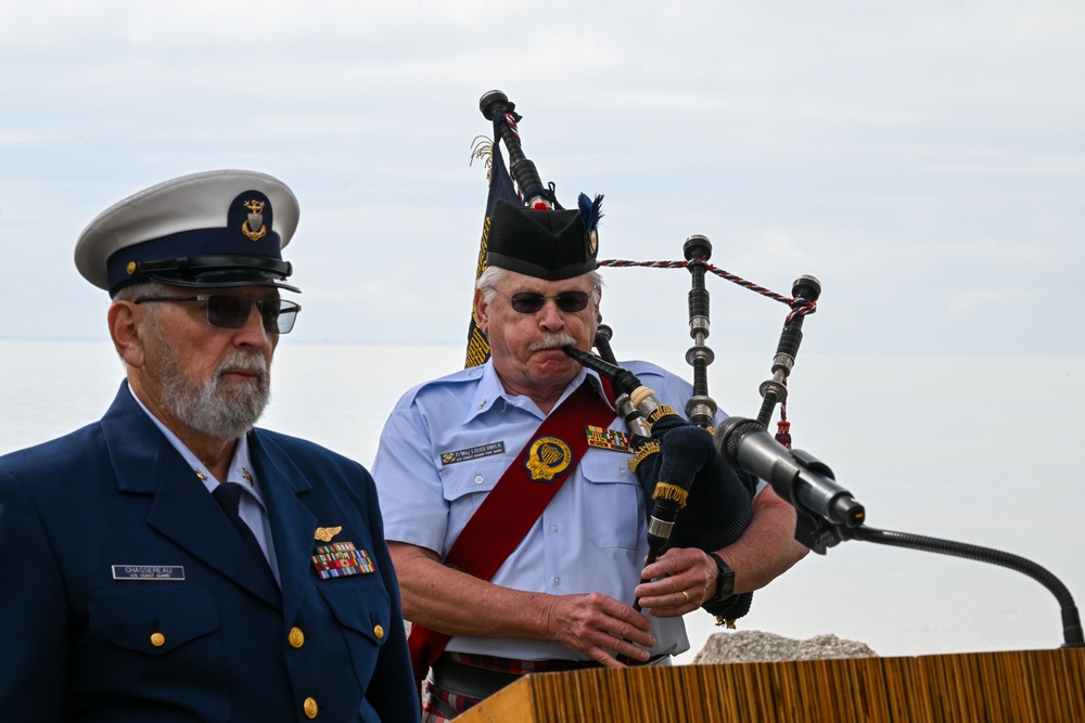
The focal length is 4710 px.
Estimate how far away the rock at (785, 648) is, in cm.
919.6
